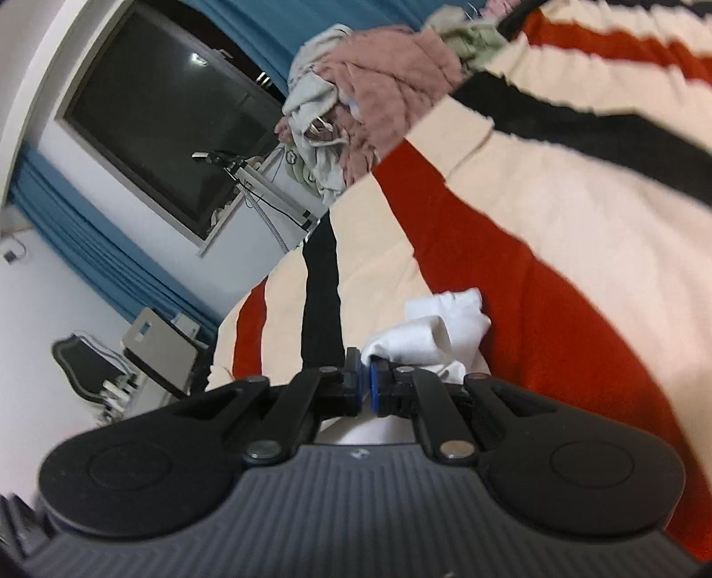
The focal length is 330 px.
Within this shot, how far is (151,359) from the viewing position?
1.243 meters

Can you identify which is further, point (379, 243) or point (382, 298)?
point (379, 243)

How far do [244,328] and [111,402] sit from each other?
1.337m

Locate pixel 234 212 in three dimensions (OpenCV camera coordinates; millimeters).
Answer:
(-741, -378, 1784)

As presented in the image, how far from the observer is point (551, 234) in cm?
23.6

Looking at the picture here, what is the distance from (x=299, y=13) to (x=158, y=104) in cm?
97.6

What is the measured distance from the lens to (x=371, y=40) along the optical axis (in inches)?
40.10

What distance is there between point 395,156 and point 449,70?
2.268 feet

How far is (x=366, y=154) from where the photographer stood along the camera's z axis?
1.168 metres

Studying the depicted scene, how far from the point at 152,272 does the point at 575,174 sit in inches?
85.40

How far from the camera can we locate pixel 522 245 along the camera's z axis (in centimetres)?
25.5

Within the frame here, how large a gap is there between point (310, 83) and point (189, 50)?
101.8 cm

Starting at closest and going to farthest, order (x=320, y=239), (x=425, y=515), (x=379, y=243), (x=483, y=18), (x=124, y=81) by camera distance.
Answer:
(x=425, y=515)
(x=379, y=243)
(x=320, y=239)
(x=483, y=18)
(x=124, y=81)

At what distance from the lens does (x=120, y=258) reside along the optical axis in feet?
5.501

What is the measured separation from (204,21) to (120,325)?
198.4 cm

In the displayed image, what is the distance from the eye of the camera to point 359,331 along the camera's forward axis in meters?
0.335

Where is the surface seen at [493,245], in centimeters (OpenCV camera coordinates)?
(11.7, -2.9, 28.0)

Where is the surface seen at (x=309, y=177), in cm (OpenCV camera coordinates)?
(-25.2, -46.8, 147.8)

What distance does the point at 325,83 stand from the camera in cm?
106.4

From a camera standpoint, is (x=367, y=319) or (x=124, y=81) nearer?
(x=367, y=319)

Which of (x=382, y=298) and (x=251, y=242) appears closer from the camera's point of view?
(x=382, y=298)

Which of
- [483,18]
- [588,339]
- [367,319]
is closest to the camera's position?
[588,339]

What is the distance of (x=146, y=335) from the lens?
1.297 m
